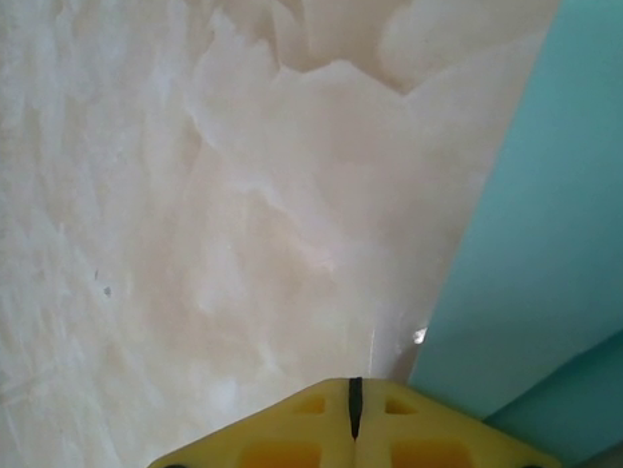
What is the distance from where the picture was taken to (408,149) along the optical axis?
8.9cm

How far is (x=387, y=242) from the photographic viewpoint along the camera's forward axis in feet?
0.309

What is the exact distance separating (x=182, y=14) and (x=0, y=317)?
0.709 ft

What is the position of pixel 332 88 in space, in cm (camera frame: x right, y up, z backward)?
(0.4, 2.8, -10.1)

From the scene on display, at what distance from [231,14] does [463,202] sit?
0.246 feet

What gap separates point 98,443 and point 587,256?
0.188 m

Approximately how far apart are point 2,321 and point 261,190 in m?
0.225

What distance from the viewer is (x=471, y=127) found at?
8.0 centimetres

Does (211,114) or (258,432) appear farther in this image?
(211,114)

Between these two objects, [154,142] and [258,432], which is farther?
[154,142]

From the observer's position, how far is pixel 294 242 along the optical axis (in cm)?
11.2

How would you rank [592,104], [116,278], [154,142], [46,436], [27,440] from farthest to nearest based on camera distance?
[27,440] → [46,436] → [116,278] → [154,142] → [592,104]

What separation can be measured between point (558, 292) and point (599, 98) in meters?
0.027

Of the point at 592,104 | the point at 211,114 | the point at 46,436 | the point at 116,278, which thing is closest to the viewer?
the point at 592,104

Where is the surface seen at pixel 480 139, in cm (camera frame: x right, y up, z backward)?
(2.6, 1.5, -7.9)

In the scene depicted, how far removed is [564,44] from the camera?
6.8 centimetres

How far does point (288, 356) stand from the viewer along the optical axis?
117 mm

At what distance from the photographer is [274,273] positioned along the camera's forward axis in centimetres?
11.8

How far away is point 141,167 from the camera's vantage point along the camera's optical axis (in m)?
0.161

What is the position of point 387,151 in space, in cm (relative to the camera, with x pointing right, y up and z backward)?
(1.4, 1.5, -9.3)

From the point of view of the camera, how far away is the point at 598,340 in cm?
6.8

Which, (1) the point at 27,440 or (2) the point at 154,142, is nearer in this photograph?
(2) the point at 154,142

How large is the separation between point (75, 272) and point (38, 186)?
0.164 feet
